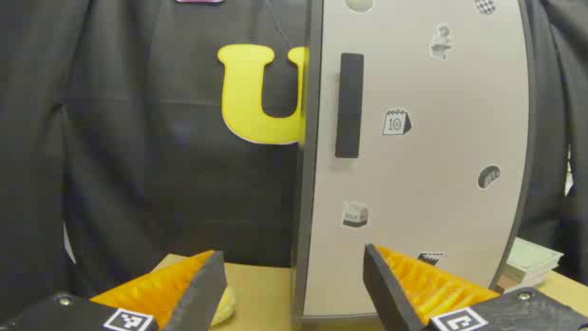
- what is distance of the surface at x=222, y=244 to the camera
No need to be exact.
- 35 in.
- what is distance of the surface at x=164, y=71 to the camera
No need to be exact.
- 32 in.
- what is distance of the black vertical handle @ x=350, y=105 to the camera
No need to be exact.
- 15 in.
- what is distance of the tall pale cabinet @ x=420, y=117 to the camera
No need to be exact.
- 16 in.
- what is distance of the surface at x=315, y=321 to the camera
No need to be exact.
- 19 in.
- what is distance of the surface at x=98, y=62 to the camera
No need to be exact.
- 31 in.
